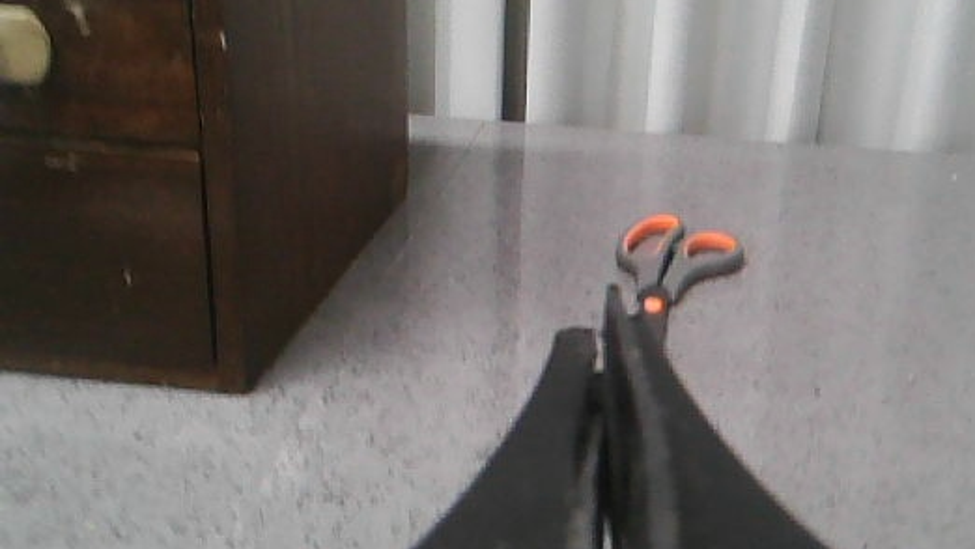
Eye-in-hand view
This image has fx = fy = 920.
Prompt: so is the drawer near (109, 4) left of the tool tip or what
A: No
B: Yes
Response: B

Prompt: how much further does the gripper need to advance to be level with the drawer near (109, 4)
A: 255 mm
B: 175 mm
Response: A

